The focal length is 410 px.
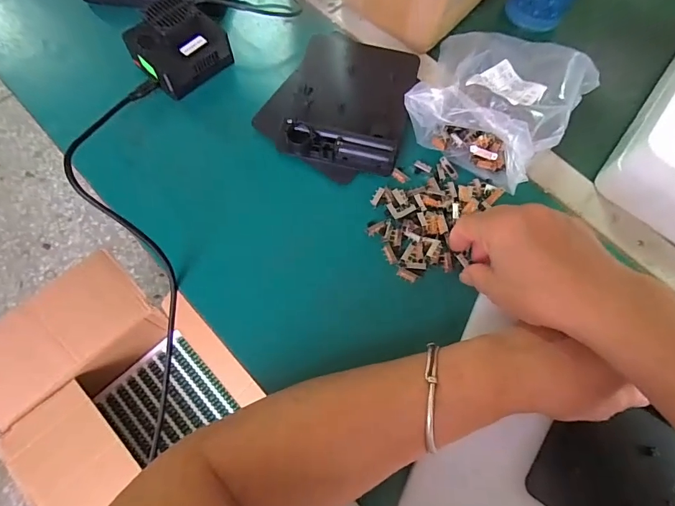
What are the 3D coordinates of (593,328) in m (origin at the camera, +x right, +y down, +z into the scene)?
(0.144, 0.043, 0.227)

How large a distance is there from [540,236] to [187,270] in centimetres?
26.5

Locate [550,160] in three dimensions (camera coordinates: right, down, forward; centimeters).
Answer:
(20.2, -8.7, 38.8)

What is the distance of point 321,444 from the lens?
242 mm

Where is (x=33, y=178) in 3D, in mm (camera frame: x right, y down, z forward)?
(-922, -223, 1245)

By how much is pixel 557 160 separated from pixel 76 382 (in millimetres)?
806

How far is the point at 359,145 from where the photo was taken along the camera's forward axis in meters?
0.37

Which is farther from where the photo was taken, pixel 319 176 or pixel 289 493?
pixel 319 176

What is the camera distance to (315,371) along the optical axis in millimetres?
336

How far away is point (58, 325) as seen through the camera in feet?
2.34

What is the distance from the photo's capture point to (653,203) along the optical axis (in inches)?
13.67

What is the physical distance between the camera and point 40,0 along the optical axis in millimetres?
464

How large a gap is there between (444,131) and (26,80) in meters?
0.42

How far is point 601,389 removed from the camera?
0.24 meters

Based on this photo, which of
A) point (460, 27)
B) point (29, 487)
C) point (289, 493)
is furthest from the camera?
point (29, 487)

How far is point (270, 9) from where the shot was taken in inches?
18.11

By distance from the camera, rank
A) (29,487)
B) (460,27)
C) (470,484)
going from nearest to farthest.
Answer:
(470,484) → (460,27) → (29,487)

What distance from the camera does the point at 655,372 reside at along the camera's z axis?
8.20 inches

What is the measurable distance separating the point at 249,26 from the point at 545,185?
34.7 centimetres

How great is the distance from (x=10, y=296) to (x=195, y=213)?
1103mm

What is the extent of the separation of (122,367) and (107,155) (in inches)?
23.50

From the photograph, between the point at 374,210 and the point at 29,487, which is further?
the point at 29,487

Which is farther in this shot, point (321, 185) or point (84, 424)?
point (84, 424)
